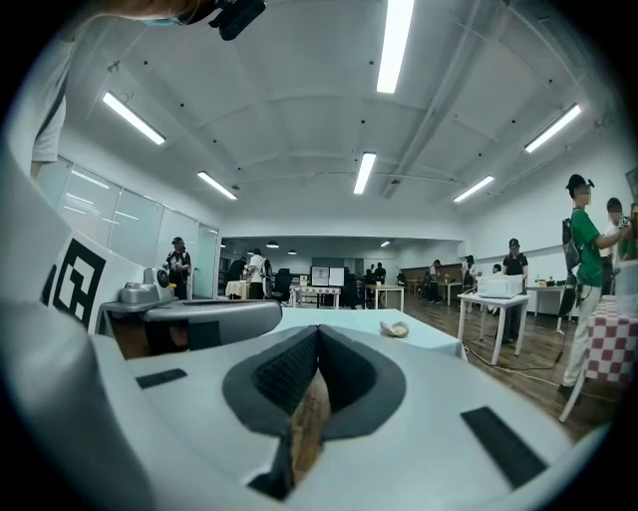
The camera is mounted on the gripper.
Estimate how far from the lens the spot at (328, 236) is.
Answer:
Roughly 4.146 m
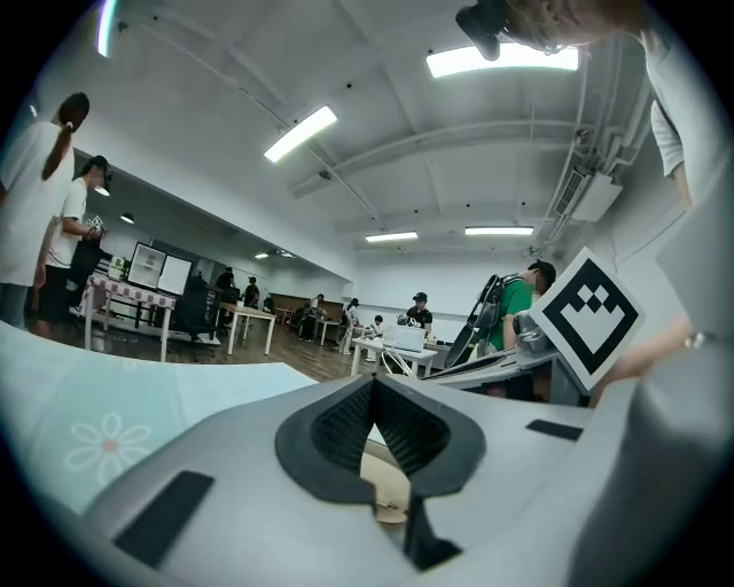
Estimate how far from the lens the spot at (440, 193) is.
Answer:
Roughly 2.717 m
